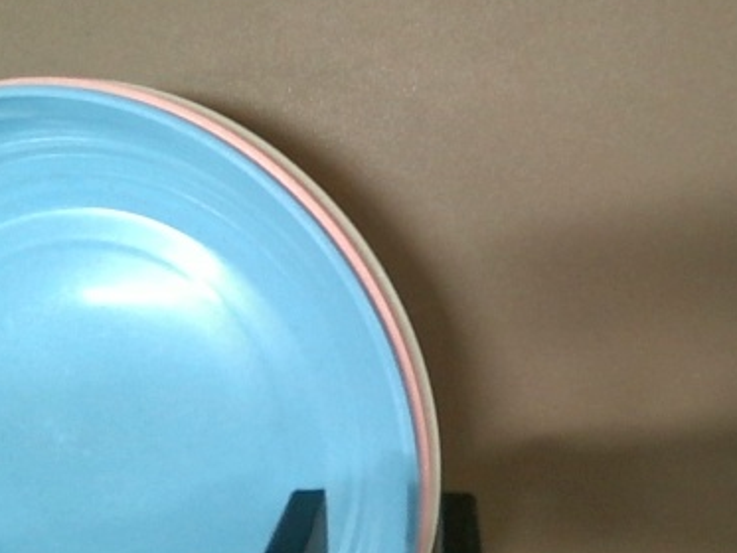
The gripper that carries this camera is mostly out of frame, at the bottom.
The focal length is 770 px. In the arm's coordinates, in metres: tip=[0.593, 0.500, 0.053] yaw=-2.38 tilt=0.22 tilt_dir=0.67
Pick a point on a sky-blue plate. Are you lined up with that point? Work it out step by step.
Sky-blue plate: pixel (56, 397)
Spot straight below the gripper: (411, 496)
Error right in the picture ~ -0.110 m
Error up in the picture ~ 0.015 m
Picture right, in the arm's axes = (cos(yaw), sin(yaw)) = (cos(-2.38), sin(-2.38)) = (-0.724, -0.690)
Picture up, in the arm's axes = (-sin(yaw), cos(yaw)) = (0.690, -0.724)
Move = error right * picture right + error up * picture up = -0.110 * (-0.724, -0.690) + 0.015 * (0.690, -0.724) = (0.090, 0.065) m
Goal = tip + move = (0.593, 0.500) + (0.090, 0.065) = (0.683, 0.565) m
Length of the move = sqrt(0.090**2 + 0.065**2) = 0.111 m
Lined up (within 0.02 m)? 0.111 >= 0.02, so no
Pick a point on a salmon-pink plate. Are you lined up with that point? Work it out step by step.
Salmon-pink plate: pixel (317, 196)
Spot straight below the gripper: (411, 496)
Error right in the picture ~ -0.022 m
Error up in the picture ~ 0.073 m
Picture right, in the arm's axes = (cos(yaw), sin(yaw)) = (cos(-2.38), sin(-2.38)) = (-0.724, -0.690)
Picture up, in the arm's axes = (-sin(yaw), cos(yaw)) = (0.690, -0.724)
Move = error right * picture right + error up * picture up = -0.022 * (-0.724, -0.690) + 0.073 * (0.690, -0.724) = (0.066, -0.038) m
Goal = tip + move = (0.593, 0.500) + (0.066, -0.038) = (0.659, 0.462) m
Length of the move = sqrt(0.066**2 + (-0.038)**2) = 0.076 m
Lined up (within 0.02 m)? 0.076 >= 0.02, so no
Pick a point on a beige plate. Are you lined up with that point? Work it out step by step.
Beige plate: pixel (392, 307)
Spot straight below the gripper: (411, 496)
Error right in the picture ~ -0.005 m
Error up in the picture ~ 0.046 m
Picture right, in the arm's axes = (cos(yaw), sin(yaw)) = (cos(-2.38), sin(-2.38)) = (-0.724, -0.690)
Picture up, in the arm's axes = (-sin(yaw), cos(yaw)) = (0.690, -0.724)
Move = error right * picture right + error up * picture up = -0.005 * (-0.724, -0.690) + 0.046 * (0.690, -0.724) = (0.035, -0.030) m
Goal = tip + move = (0.593, 0.500) + (0.035, -0.030) = (0.628, 0.470) m
Length of the move = sqrt(0.035**2 + (-0.030)**2) = 0.046 m
Lined up (within 0.02 m)? 0.046 >= 0.02, so no
